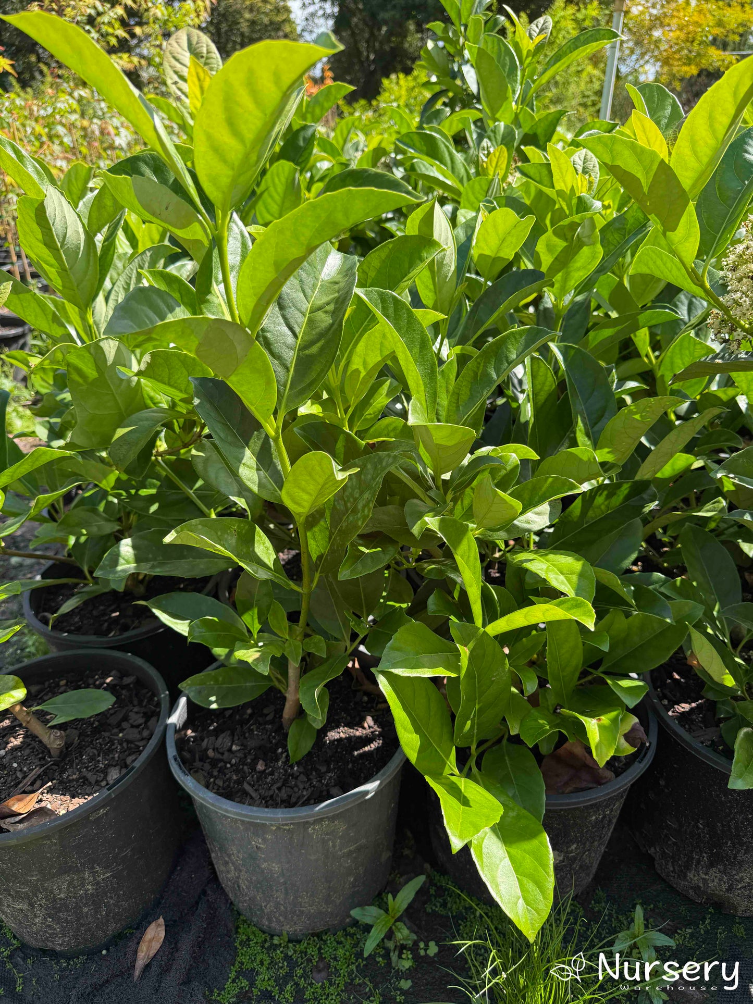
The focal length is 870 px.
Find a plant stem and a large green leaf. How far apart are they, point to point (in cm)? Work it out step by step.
Plant stem: pixel (302, 628), depth: about 91.6 cm
Large green leaf: pixel (308, 236), depth: about 62.4 cm
Gap in the image plane: about 32.3 cm
Depth gap = 91.6 - 62.4 = 29.2 cm
Straight-line distance = sqrt(gap in the image plane^2 + depth gap^2) = sqrt(32.3^2 + 29.2^2) = 43.5 cm
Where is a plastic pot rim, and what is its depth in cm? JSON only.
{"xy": [263, 812], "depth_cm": 93.4}
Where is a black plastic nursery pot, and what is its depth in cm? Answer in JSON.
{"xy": [297, 847], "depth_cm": 98.9}
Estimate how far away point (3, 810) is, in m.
0.986
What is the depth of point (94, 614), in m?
1.303
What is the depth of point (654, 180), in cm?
75.2
